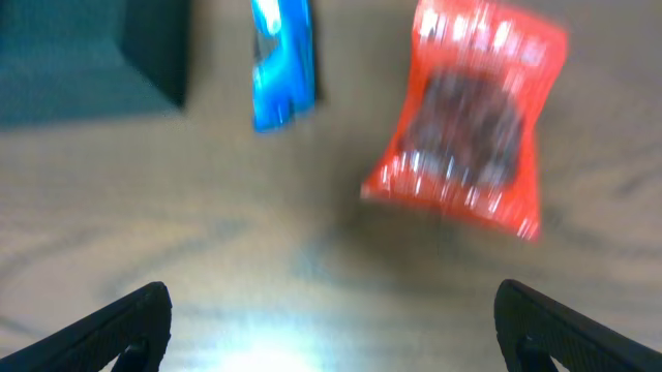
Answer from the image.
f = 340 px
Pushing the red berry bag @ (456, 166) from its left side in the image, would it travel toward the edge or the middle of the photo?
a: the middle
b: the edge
b: the edge
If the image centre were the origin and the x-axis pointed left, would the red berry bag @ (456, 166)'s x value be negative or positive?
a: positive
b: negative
b: negative
